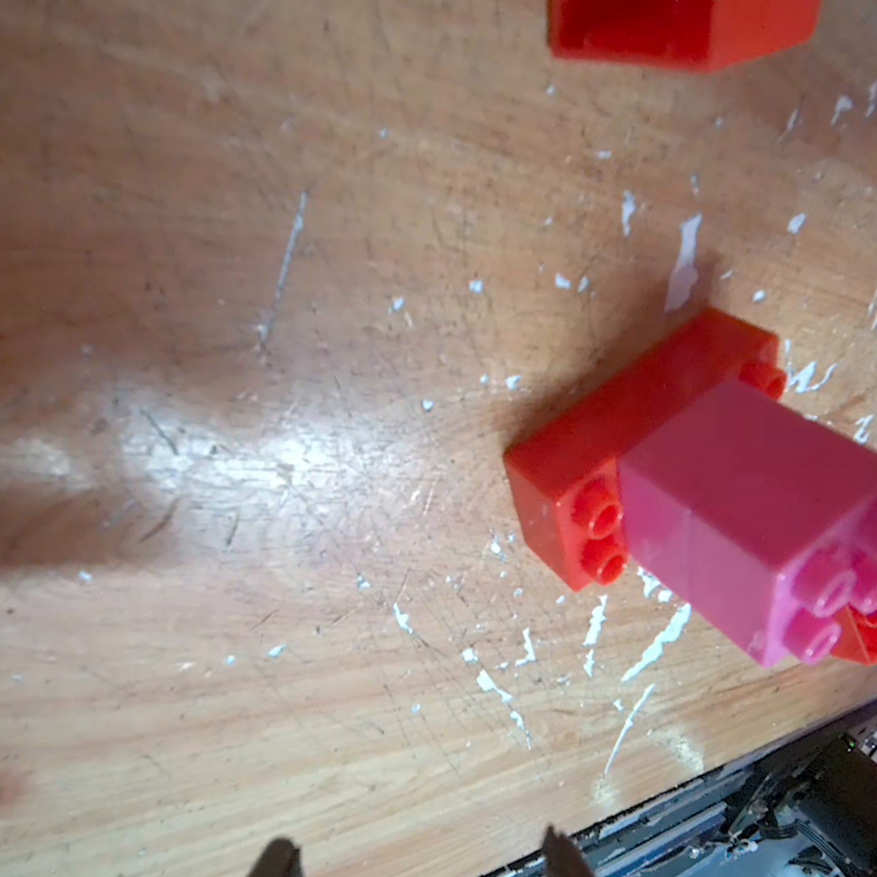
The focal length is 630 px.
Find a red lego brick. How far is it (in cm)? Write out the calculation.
Location: (656, 14)
Endpoints: (549, 16), (818, 16)
Size in the image = 818 − 549 = 269 px
Physical size ≈ 3.6 cm
Distance from the camera = focal length × physical size / size in the image = 630 × 3.6 / 269 = 8.4 cm
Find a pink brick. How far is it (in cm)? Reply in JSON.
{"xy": [763, 517], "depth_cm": 11.5}
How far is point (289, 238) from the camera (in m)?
0.093
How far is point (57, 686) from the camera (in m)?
0.112
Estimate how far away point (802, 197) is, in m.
0.147
